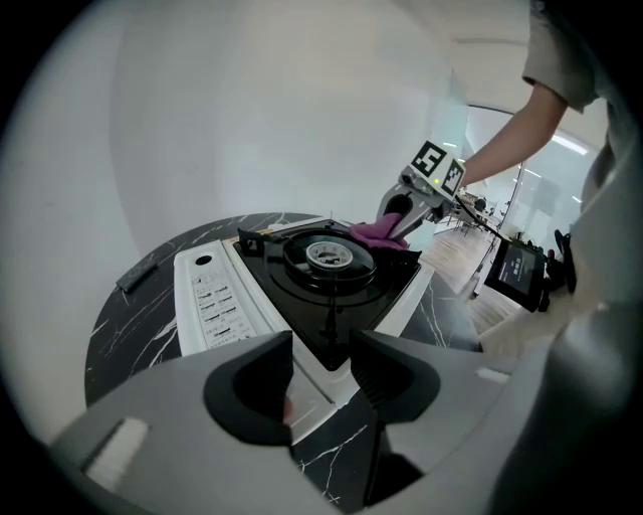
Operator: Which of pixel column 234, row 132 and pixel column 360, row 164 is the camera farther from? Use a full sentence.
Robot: Between pixel column 234, row 132 and pixel column 360, row 164, the more distant from the lens is pixel column 360, row 164.
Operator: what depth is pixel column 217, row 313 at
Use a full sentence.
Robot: In this image, the depth of pixel column 217, row 313 is roughly 11.5 cm.
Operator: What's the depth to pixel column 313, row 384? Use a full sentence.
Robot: From the lens, pixel column 313, row 384 is about 8.4 cm away.
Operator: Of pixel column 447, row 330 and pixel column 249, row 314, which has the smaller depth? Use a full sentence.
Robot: Between pixel column 447, row 330 and pixel column 249, row 314, the lens is nearest to pixel column 249, row 314.
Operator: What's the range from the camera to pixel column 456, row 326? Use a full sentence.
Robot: The camera sees pixel column 456, row 326 at a depth of 22.2 cm.
